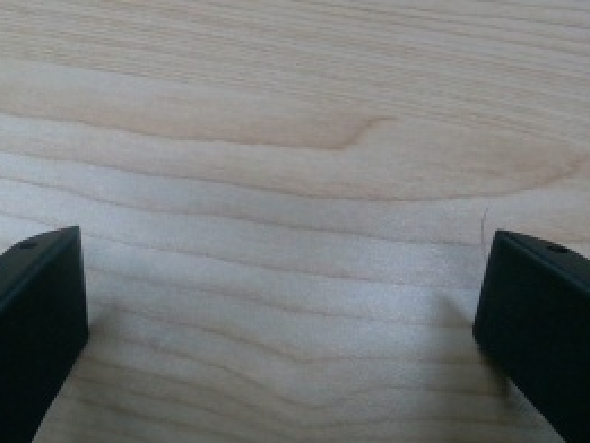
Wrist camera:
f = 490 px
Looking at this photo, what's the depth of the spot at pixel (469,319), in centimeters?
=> ~10.9 cm.
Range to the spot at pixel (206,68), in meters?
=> ~0.134 m.
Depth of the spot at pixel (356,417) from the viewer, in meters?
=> ~0.097 m.
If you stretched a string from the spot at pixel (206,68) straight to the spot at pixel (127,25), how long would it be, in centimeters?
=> ~2.9 cm.
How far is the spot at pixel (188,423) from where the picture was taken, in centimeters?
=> ~9.2 cm.
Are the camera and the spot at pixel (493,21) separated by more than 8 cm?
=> Yes.
